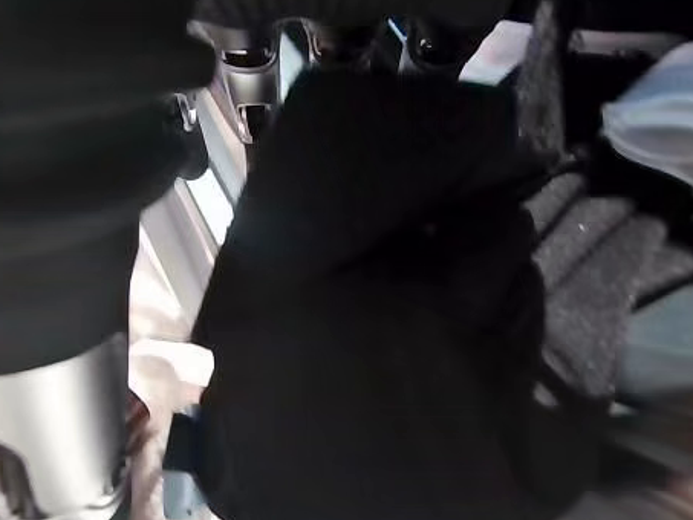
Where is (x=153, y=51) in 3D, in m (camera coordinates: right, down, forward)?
(-0.022, -0.023, 0.053)

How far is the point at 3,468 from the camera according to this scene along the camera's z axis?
0.07m

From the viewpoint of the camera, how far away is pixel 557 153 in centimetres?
12.6

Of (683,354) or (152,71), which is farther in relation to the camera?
(683,354)

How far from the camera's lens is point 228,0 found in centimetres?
7.0

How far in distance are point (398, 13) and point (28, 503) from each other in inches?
4.00

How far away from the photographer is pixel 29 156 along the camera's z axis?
50 millimetres

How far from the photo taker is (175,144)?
2.51 inches

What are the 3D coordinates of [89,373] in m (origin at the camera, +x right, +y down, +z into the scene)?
(-0.040, 0.018, 0.069)

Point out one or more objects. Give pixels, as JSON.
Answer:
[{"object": "dark cloth", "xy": [375, 364]}]

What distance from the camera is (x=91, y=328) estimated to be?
66 mm

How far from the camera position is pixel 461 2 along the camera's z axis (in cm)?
8.2

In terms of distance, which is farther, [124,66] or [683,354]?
[683,354]

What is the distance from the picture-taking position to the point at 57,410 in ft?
0.22

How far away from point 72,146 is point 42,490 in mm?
59

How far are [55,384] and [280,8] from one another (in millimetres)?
66

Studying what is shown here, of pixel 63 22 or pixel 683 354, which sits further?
pixel 683 354

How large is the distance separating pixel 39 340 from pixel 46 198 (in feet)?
0.07
